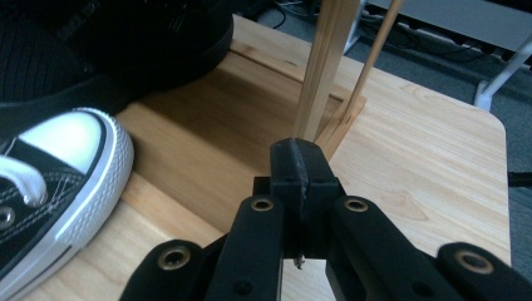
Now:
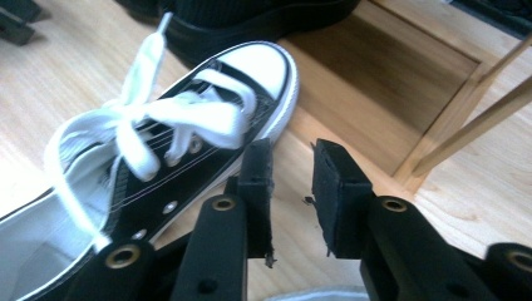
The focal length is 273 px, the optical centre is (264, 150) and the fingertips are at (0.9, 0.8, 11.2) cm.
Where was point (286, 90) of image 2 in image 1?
[102, 162]
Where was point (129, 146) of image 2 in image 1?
out of view
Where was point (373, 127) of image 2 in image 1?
[228, 184]
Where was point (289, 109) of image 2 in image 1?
[109, 183]
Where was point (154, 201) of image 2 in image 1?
out of view
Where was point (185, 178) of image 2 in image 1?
out of view
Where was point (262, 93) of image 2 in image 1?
[62, 170]
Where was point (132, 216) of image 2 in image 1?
out of view
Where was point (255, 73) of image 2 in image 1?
[55, 148]
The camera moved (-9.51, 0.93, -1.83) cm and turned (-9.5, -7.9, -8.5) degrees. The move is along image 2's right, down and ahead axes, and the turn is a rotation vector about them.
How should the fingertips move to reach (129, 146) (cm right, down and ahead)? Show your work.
Same point in image 1: out of view, so can't triangulate
Estimated depth ≈ 12.6 cm
Right of the camera = (x - centre x) * depth / focal length = (129 - 264) * 12.6 / 273 = -6.2 cm
Down from the camera = (y - centre y) * depth / focal length = (146 - 150) * 12.6 / 273 = -0.2 cm
From the fingertips = (right, down, depth) - fingertips = (-6.2, -0.2, 12.6) - (0.9, 0.8, 11.2) = (-7.1, -1.0, 1.4) cm
Would the fingertips close on that exact spot? no
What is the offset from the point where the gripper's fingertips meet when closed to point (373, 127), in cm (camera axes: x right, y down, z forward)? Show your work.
Same point in image 1: (228, 184)
Lens distortion: small
With the camera's turn undone = (228, 184) rotated by (9.5, 7.9, 8.5) degrees = (265, 136)
Shift in x = 265 - 373 = -108 px
Pixels from centre = 265 - 264 = 1 px
Depth = (focal length * move right - pixels from centre * move ahead) / shift = (273 * (-9.51) - 1 * (-1.83)) / (-108) = (-2596.23 - (-1.83)) / (-108) = -2594.4 / (-108) = 24.0 cm
Right of the camera = (x - centre x) * depth / focal length = (373 - 264) * 24.0 / 273 = 9.6 cm
Down from the camera = (y - centre y) * depth / focal length = (127 - 150) * 24.0 / 273 = -2.0 cm
From the fingertips = (right, down, depth) - fingertips = (9.6, -2.0, 24.0) - (0.9, 0.8, 11.2) = (8.7, -2.8, 12.8) cm
Would the fingertips close on that exact spot? no
